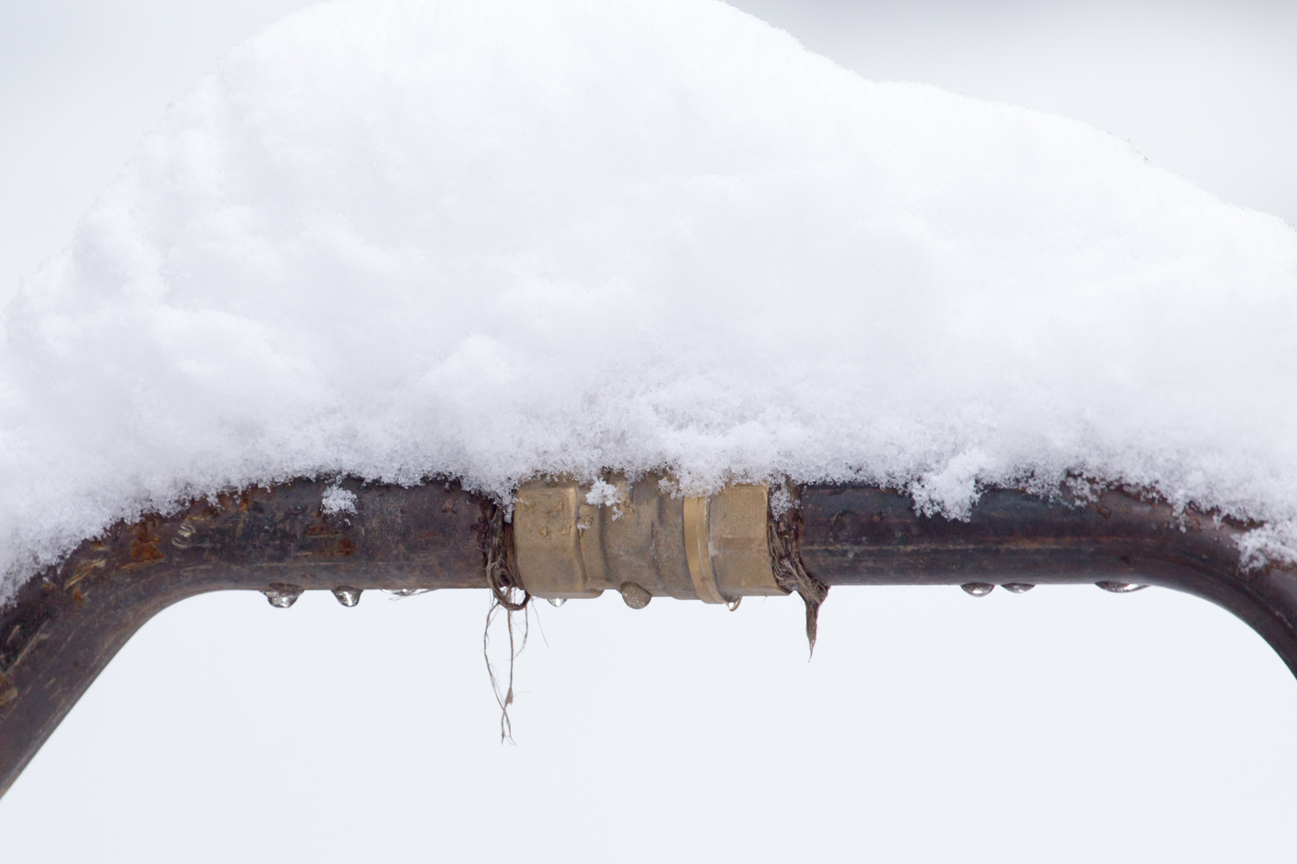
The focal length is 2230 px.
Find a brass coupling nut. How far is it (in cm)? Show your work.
Pixel: (643, 542)
Edges: (515, 537), (770, 548)
Size in pixels = √((770 − 515)² + (548 − 537)²) = 255 px
Real size ≈ 4.9 cm
Distance = focal length × real size ÷ size in pixels = 2230 × 4.9 ÷ 255 = 42.9 cm
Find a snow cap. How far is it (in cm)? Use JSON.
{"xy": [614, 316], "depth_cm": 42.2}
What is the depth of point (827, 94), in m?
0.429
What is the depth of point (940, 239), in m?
0.415
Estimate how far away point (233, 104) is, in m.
0.451
